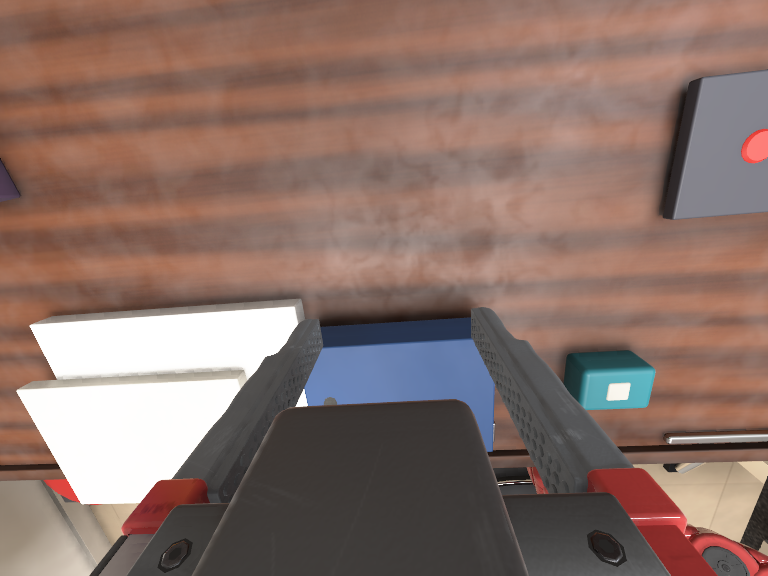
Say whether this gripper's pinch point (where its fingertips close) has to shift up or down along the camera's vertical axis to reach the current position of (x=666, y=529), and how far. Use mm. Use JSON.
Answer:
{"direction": "down", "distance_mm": 23}

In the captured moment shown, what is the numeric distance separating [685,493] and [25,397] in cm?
223.7

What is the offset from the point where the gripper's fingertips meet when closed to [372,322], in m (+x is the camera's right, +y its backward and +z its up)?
(-0.019, -0.176, -0.017)

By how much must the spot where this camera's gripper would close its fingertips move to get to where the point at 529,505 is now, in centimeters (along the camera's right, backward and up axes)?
(1.9, 11.5, -1.6)

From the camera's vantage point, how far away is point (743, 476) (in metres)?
1.364

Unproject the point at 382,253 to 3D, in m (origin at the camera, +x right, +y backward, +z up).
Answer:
(-0.002, -0.316, 0.035)

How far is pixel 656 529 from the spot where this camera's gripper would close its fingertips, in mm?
121

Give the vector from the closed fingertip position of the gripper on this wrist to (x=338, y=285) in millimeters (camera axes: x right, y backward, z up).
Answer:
(-55, -163, 24)

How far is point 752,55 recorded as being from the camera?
0.813ft

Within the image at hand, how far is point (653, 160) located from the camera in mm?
276

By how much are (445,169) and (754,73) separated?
9.39 inches

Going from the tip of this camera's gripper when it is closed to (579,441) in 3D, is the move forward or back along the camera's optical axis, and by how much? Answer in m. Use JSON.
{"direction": "back", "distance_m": 0.092}

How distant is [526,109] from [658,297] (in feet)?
0.769

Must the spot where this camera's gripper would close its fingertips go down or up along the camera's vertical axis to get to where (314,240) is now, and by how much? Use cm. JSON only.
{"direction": "up", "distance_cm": 7.0}

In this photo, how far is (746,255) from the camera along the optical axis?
29.9 cm

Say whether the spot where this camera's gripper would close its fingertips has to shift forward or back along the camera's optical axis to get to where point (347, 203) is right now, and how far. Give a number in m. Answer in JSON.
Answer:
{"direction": "forward", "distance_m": 0.134}

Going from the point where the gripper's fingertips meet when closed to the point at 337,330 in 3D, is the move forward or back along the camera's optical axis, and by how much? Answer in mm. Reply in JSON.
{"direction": "forward", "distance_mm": 142}

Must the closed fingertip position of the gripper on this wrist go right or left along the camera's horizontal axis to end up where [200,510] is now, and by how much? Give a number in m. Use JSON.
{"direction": "left", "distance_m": 0.040}

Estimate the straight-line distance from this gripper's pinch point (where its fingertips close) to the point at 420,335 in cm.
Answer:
12.1

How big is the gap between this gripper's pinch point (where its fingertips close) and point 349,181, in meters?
0.182
